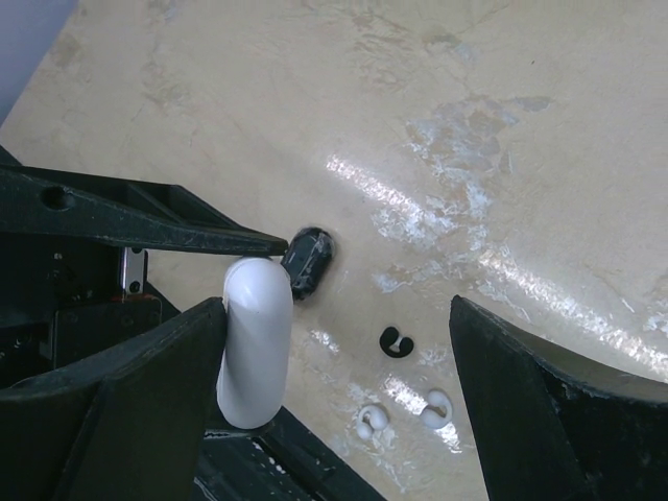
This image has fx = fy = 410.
The distance from the camera to the point at (242, 151) is 41.2 cm.
Of the point at (521, 124) and the point at (195, 355), nearest the camera position is the point at (195, 355).
When the point at (228, 311) and the point at (74, 314) are compared by camera distance, the farther is the point at (74, 314).
The point at (354, 23) lies at roughly 39.4 cm from the camera.
The z-distance from the camera to the point at (0, 273) is 14.9 cm.
The distance of the point at (242, 151) from the point at (195, 355) is about 33.0 cm.
